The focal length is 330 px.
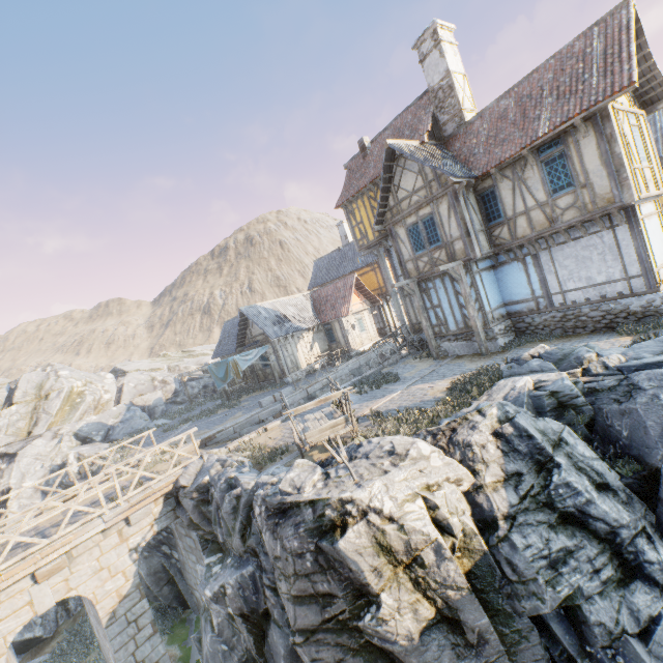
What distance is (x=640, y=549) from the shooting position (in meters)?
5.83

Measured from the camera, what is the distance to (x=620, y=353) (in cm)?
871

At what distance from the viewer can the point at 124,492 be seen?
37.6 ft

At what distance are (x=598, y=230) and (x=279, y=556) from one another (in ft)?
45.5

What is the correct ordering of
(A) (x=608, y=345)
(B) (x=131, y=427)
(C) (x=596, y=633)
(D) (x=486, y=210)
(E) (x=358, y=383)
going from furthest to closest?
(B) (x=131, y=427)
(E) (x=358, y=383)
(D) (x=486, y=210)
(A) (x=608, y=345)
(C) (x=596, y=633)

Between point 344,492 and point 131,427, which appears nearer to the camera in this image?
point 344,492

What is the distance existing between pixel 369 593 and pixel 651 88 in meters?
18.1

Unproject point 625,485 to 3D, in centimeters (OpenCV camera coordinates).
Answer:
(587, 308, 663)

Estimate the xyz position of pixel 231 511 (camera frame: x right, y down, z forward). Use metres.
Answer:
(-2.65, 4.77, 8.79)

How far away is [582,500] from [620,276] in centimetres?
886

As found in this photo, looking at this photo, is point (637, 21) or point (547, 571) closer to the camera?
point (547, 571)

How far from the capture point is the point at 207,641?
876 centimetres

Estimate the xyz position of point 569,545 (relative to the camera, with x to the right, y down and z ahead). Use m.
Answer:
(4.17, 3.76, 5.82)

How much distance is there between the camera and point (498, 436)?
7074 mm

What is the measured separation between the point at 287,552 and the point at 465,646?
11.7 feet

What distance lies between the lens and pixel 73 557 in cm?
923

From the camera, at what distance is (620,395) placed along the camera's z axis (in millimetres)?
7453

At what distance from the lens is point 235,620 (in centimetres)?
835

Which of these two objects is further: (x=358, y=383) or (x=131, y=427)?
(x=131, y=427)

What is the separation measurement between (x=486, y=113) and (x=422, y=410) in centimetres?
1320

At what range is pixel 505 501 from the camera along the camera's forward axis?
6.23 meters

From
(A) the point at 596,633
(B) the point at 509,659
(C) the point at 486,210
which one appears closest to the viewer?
(A) the point at 596,633

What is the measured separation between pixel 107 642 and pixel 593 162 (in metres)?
21.2
